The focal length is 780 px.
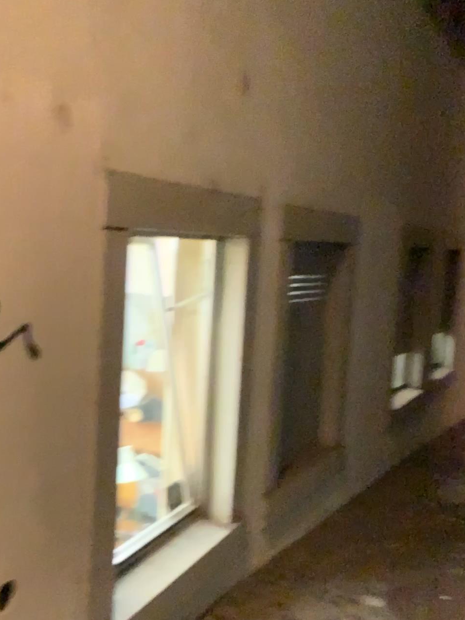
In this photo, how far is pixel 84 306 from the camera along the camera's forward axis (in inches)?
77.0

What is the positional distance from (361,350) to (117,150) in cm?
273

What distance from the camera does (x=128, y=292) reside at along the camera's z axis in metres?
2.14

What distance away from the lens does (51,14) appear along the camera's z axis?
5.60 ft

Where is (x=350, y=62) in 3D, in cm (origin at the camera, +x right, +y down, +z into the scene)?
(56, -117, 375)

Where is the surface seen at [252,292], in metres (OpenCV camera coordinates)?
(0.08, -0.07, 3.06)

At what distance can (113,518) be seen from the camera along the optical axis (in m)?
2.15

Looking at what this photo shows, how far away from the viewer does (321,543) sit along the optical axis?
3.85 metres

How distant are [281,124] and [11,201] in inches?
64.9

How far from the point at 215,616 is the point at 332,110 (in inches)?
87.7

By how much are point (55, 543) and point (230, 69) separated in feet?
5.26

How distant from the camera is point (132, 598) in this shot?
7.63ft

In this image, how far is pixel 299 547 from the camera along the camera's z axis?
3754 mm

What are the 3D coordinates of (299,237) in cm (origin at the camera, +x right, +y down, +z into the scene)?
(29, -31, 341)

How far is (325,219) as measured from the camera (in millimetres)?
3662

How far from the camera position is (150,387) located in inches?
97.7

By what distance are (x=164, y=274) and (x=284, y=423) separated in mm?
924

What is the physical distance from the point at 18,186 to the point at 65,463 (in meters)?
0.70
